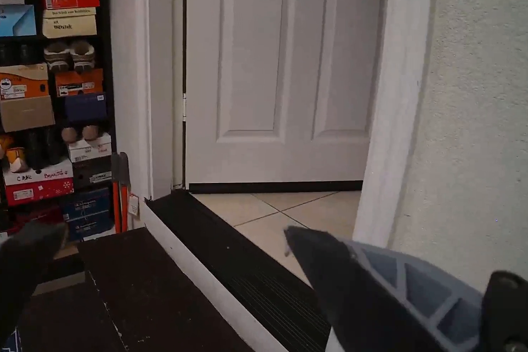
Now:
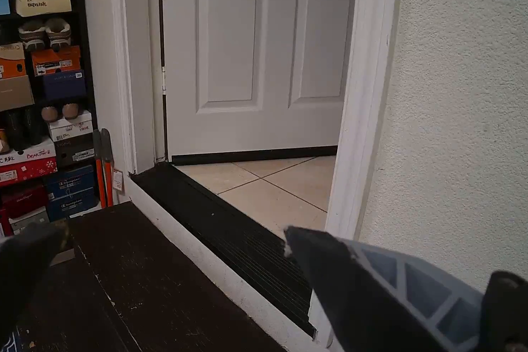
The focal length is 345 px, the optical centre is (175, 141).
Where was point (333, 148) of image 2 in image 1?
[358, 183]
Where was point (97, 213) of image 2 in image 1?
[110, 238]
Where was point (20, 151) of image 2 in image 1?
[37, 170]
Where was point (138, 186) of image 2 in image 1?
[153, 213]
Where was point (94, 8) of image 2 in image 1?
[119, 32]
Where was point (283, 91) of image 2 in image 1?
[306, 123]
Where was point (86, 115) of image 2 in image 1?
[106, 138]
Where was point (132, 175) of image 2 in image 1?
[148, 201]
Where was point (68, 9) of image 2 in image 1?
[93, 32]
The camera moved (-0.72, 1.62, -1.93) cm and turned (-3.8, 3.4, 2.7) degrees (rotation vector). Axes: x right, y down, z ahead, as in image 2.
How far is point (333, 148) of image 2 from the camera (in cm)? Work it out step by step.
In image 1: (358, 183)
Lens distortion: too large to triangulate
Estimated depth ≈ 134.8 cm
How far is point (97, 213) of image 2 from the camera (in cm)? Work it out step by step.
In image 1: (110, 238)
Lens distortion: small
Without the rotation = (110, 238) rotated by (3.8, -3.4, -2.7) degrees = (94, 218)
Parallax in y = 218 - 213 = 5 px, too small to triangulate
Estimated depth ≈ 132.6 cm
